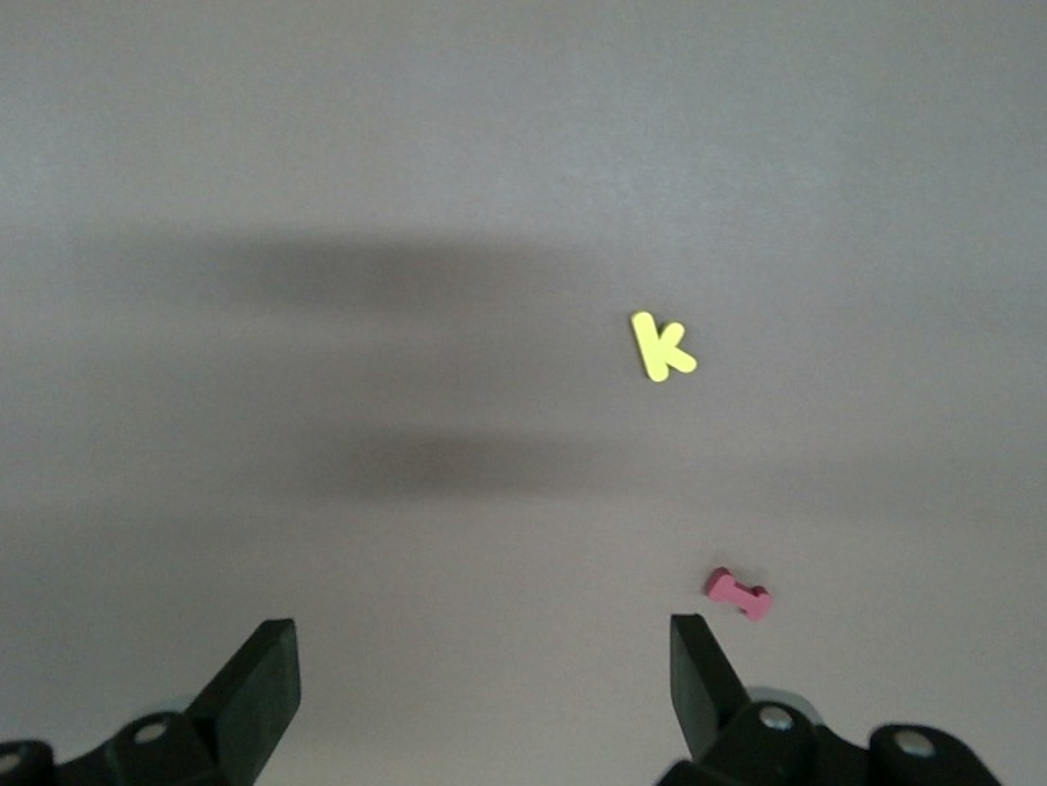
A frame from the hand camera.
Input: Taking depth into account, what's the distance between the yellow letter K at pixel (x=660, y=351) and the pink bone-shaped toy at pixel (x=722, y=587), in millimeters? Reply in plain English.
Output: It's about 127 mm.
